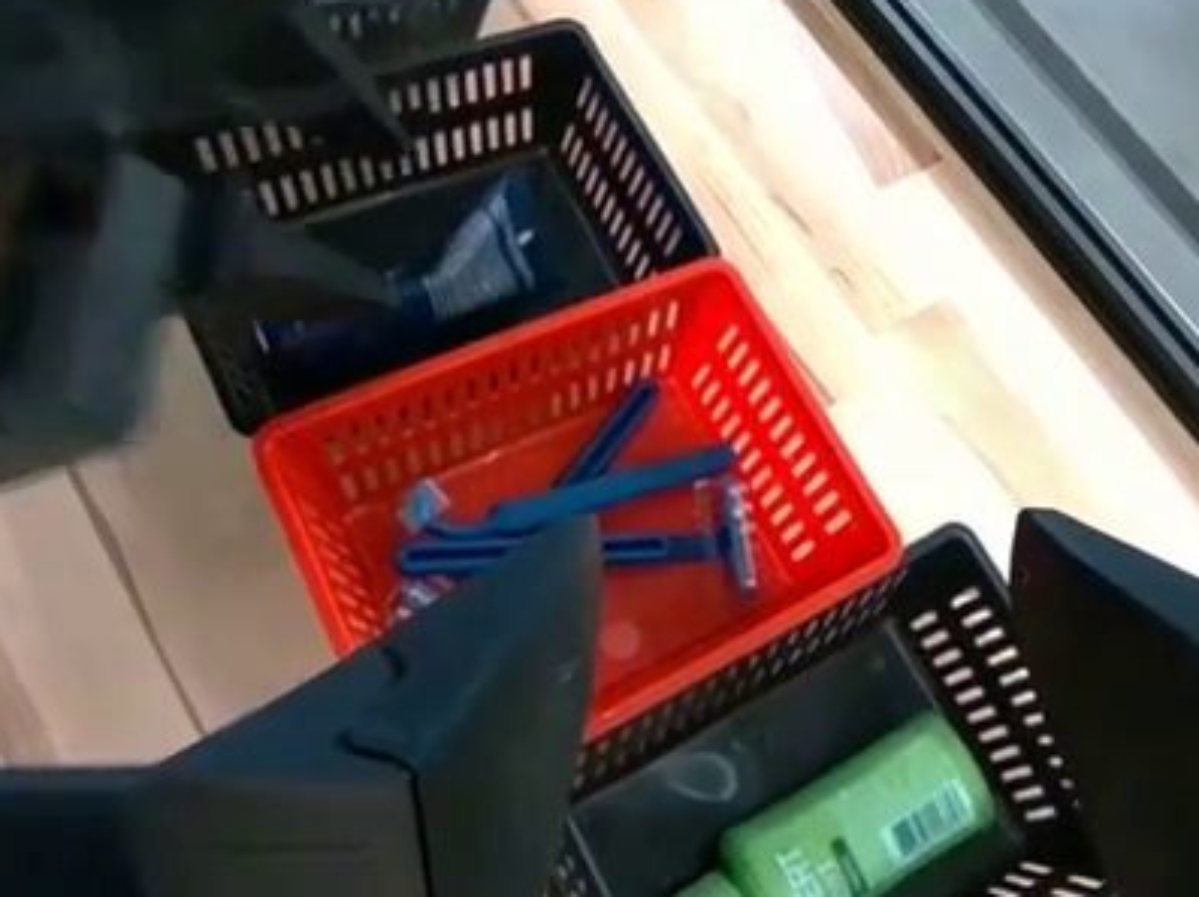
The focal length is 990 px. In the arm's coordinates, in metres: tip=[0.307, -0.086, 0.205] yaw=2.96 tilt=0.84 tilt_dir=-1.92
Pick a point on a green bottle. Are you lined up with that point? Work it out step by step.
Green bottle: pixel (832, 847)
Where the gripper would land if lowered vertically: (646, 784)
Offset right in the picture ~ 0.051 m
Offset up in the picture ~ -0.018 m
Picture right, in the arm's axes = (cos(yaw), sin(yaw)) = (cos(2.96), sin(2.96)) = (-0.984, 0.181)
Picture up, in the arm's axes = (-sin(yaw), cos(yaw)) = (-0.181, -0.984)
Move = offset right * picture right + offset up * picture up = 0.051 * (-0.984, 0.181) + (-0.018) * (-0.181, -0.984) = (-0.047, 0.027) m
Target = tip + move = (0.307, -0.086) + (-0.047, 0.027) = (0.260, -0.059) m
Distance to move = sqrt((-0.047)**2 + 0.027**2) = 0.054 m
Lined up (within 0.02 m)? 0.054 >= 0.02, so no
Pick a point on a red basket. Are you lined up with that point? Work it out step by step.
Red basket: pixel (481, 418)
Where the gripper would land if lowered vertically: (646, 784)
Offset right in the picture ~ -0.059 m
Offset up in the picture ~ 0.105 m
Picture right, in the arm's axes = (cos(yaw), sin(yaw)) = (cos(2.96), sin(2.96)) = (-0.984, 0.181)
Picture up, in the arm's axes = (-sin(yaw), cos(yaw)) = (-0.181, -0.984)
Move = offset right * picture right + offset up * picture up = -0.059 * (-0.984, 0.181) + 0.105 * (-0.181, -0.984) = (0.039, -0.114) m
Target = tip + move = (0.307, -0.086) + (0.039, -0.114) = (0.346, -0.200) m
Distance to move = sqrt(0.039**2 + (-0.114)**2) = 0.120 m
Lined up (within 0.02 m)? 0.120 >= 0.02, so no
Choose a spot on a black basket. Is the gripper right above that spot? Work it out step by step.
Black basket: pixel (904, 650)
Where the gripper would land if lowered vertically: (646, 784)
Offset right in the picture ~ 0.086 m
Offset up in the picture ~ 0.045 m
Picture right, in the arm's axes = (cos(yaw), sin(yaw)) = (cos(2.96), sin(2.96)) = (-0.984, 0.181)
Picture up, in the arm's axes = (-sin(yaw), cos(yaw)) = (-0.181, -0.984)
Move = offset right * picture right + offset up * picture up = 0.086 * (-0.984, 0.181) + 0.045 * (-0.181, -0.984) = (-0.093, -0.029) m
Target = tip + move = (0.307, -0.086) + (-0.093, -0.029) = (0.214, -0.115) m
Distance to move = sqrt((-0.093)**2 + (-0.029)**2) = 0.097 m
Lined up (within 0.02 m)? 0.097 >= 0.02, so no
